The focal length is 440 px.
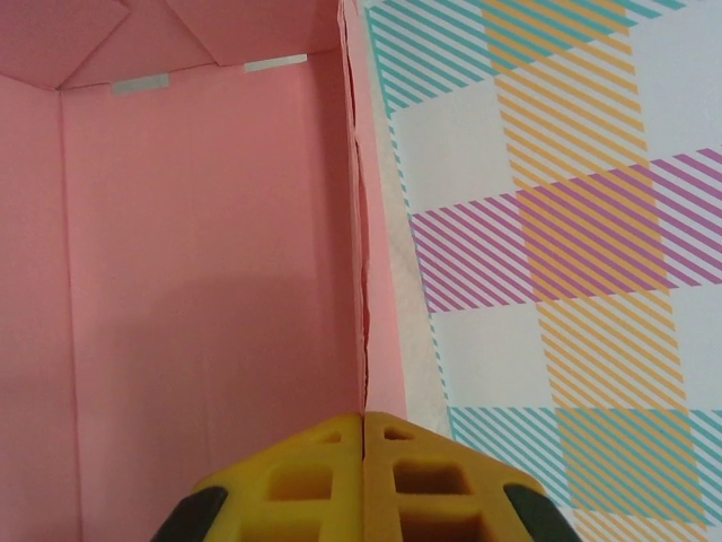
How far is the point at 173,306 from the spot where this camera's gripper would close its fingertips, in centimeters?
7.9

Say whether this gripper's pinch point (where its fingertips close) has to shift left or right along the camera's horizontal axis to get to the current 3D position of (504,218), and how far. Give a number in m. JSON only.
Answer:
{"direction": "right", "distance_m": 0.114}

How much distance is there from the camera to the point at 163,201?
0.143 metres

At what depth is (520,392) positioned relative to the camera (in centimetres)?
36.4

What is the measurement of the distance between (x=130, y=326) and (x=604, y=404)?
33.1 cm

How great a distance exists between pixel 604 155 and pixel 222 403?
0.292 m

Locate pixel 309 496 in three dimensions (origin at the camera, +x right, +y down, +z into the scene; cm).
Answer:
(-0.8, 3.7, 7.3)

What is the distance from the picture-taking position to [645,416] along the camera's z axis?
1.039 feet

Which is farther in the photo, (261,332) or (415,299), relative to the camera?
(415,299)

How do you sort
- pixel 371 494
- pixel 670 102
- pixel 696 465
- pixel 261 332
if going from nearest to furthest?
pixel 371 494 < pixel 261 332 < pixel 670 102 < pixel 696 465

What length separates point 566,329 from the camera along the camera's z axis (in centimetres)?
33.5

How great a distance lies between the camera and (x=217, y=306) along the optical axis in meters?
0.138

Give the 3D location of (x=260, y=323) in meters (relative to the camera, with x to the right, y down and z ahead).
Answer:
(-0.029, 0.016, 0.136)

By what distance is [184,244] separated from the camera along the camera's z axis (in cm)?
14.1

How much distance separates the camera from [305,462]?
0.071 m

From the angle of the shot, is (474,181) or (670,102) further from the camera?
(474,181)

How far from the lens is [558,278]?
0.330 m

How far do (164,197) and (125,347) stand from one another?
1.95 inches

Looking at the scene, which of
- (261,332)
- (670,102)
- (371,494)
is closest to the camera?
(371,494)

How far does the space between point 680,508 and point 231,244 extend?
37.1 centimetres

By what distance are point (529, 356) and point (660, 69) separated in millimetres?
216

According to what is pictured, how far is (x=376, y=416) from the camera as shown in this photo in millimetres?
88

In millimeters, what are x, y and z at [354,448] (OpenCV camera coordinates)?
(0, 30, 75)

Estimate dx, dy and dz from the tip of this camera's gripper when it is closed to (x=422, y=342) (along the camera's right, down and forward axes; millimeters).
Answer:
(50, 19, 251)

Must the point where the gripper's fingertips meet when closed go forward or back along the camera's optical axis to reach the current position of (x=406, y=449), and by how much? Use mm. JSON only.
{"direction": "back", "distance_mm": 19}

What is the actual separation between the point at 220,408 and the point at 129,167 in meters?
0.083

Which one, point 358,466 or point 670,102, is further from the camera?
point 670,102
